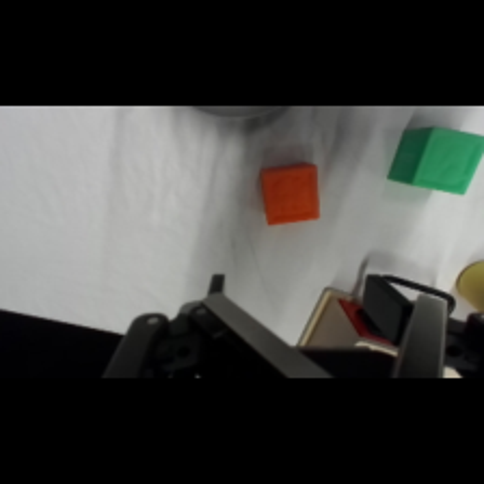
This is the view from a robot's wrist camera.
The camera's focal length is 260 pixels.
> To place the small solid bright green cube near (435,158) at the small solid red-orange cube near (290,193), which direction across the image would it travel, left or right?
left
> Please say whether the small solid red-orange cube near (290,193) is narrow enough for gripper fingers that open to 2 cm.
nope
